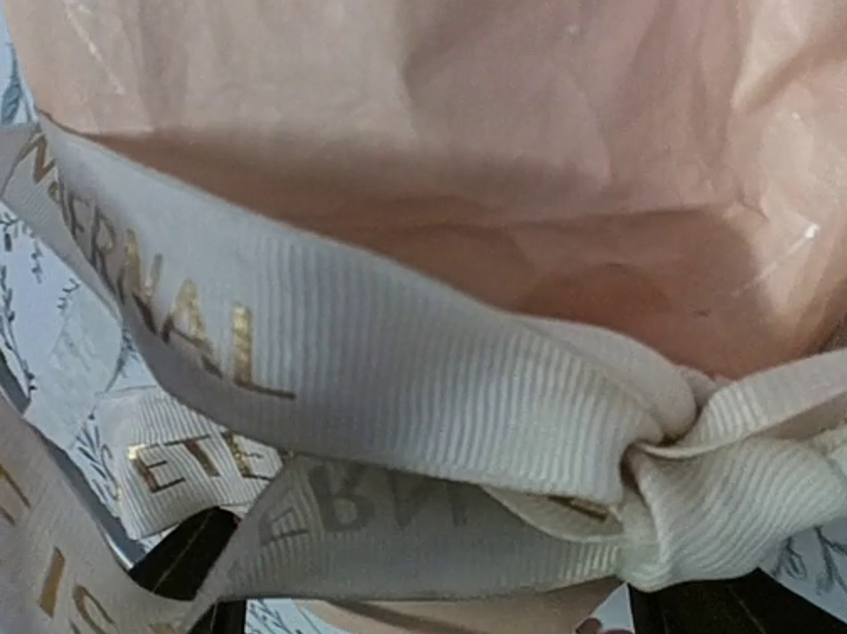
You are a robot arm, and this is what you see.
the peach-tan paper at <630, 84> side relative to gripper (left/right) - Right.
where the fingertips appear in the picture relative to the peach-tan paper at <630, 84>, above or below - Below.
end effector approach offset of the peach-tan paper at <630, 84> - 0.012 m.
